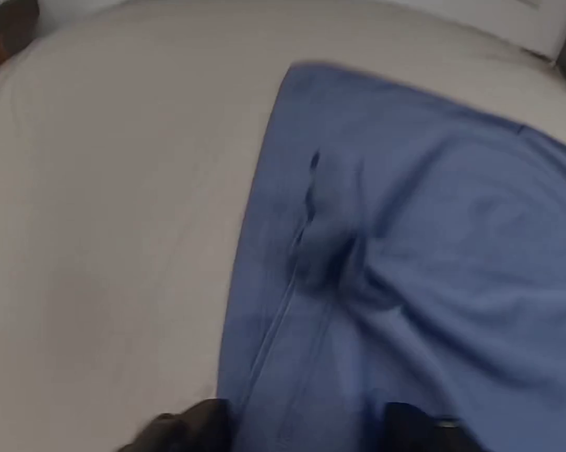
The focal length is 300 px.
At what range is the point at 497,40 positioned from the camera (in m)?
0.706

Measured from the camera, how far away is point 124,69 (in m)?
0.333

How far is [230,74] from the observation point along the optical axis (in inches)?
11.68

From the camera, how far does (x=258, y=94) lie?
0.264m

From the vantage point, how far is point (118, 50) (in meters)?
0.401

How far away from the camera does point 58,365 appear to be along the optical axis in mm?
112

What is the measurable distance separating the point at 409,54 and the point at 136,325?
0.480 metres

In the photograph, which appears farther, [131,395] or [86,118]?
[86,118]

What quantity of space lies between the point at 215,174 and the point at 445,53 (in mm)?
491

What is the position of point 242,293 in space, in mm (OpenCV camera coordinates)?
(-20, 33, 143)

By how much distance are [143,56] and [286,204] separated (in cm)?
36.1

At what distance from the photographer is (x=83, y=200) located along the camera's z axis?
0.180 m

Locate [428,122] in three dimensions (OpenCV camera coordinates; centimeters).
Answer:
(12.9, -9.9, 24.2)

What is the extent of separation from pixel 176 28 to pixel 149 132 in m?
0.378

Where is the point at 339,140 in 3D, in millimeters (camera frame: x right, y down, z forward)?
(43, -68, 227)

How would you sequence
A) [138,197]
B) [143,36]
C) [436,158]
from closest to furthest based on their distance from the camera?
1. [138,197]
2. [436,158]
3. [143,36]

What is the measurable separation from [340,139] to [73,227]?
0.203 m

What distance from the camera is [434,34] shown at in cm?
52.4

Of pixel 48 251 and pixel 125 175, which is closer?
pixel 48 251

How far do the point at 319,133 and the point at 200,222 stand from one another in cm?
12.1

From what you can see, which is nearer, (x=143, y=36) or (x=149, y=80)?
(x=149, y=80)

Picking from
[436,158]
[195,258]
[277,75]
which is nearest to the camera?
[195,258]

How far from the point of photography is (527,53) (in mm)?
720
